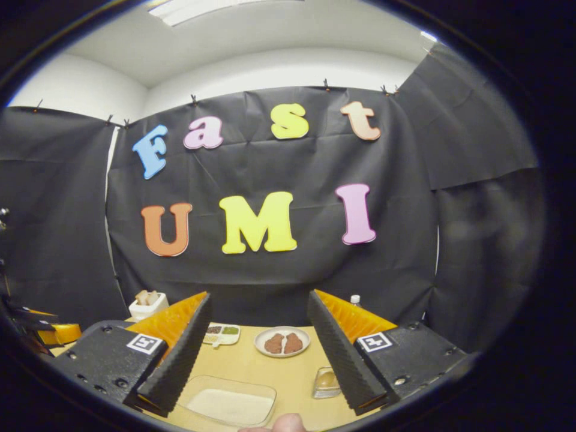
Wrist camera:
Along the viewing direction, how far away is the spot at pixel (176, 344), in meters? Digits only.
Answer:
0.063
Along the viewing direction, how far away is the spot at pixel (366, 194), in meters? Digits only.
Answer:
0.880
Along the viewing direction, how far away is the spot at pixel (368, 135), in meters? Digits only.
Answer:
0.914
Along the viewing direction, how far away is the spot at pixel (147, 209), in meters? Digits only.
Answer:
0.820
Along the viewing direction, how far away is the spot at pixel (133, 98), in meters? Digits only.
Answer:
1.156
Along the viewing direction, how far away is the spot at pixel (389, 170), in meters? Digits only.
Answer:
0.879
Along the viewing direction, how far away is the spot at pixel (410, 169), in meters? Digits only.
Answer:
0.867
